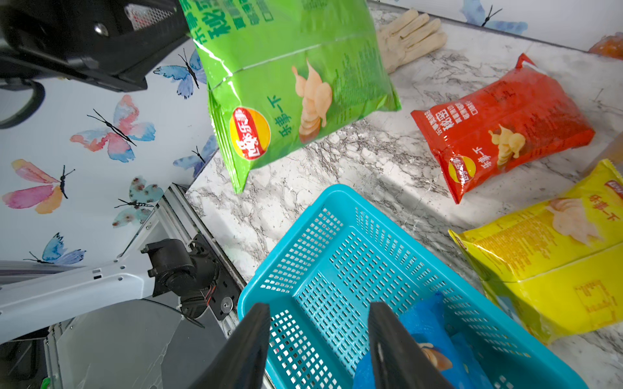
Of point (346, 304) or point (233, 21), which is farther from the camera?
point (346, 304)

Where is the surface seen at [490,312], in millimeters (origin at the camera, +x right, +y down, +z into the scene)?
(195, 122, 239)

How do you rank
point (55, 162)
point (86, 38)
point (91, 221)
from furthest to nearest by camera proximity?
point (91, 221), point (55, 162), point (86, 38)

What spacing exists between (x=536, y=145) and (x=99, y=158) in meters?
0.841

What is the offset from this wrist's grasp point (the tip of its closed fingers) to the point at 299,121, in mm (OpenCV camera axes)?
(-12, -104, 79)

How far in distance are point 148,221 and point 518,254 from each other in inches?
32.87

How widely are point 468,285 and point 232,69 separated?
31.5 cm

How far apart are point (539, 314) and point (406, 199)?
216 millimetres

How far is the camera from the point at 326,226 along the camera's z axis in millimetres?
394

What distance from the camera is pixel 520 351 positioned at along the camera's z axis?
0.239 meters

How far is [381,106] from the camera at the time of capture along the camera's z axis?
8.98 inches

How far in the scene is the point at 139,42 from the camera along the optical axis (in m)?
0.140

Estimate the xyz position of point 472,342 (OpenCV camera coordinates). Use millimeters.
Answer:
(229, 201, 313)

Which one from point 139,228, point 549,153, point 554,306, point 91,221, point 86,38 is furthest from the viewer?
point 139,228

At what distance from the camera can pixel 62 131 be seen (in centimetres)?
44.3

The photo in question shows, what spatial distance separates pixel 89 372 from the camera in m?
0.553

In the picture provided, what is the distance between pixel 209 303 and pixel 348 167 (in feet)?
1.355

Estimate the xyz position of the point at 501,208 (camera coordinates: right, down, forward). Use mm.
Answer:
(305, 23, 352)

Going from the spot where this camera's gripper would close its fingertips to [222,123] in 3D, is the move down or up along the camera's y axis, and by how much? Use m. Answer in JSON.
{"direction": "up", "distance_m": 0.100}

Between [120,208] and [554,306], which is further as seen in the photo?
[120,208]

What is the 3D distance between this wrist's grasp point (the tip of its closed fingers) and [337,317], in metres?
0.334

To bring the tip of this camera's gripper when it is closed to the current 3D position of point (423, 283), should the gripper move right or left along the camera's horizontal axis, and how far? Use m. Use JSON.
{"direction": "right", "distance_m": 0.172}

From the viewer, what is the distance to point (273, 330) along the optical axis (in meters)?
0.353

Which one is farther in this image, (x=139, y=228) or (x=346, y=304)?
(x=139, y=228)

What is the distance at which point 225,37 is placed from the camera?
0.481ft

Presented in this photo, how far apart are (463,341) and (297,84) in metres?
0.378

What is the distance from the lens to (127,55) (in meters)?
0.139
